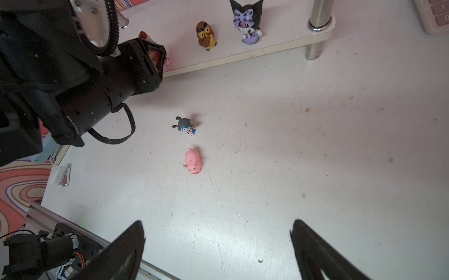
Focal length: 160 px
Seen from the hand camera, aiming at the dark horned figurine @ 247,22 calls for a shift up.
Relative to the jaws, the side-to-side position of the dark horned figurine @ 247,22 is four centimetres to the right.
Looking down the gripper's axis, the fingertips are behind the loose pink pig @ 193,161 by twenty-one centimetres.
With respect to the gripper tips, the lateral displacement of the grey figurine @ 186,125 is seven centimetres to the left.
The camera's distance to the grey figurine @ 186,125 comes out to thirty-three centimetres.
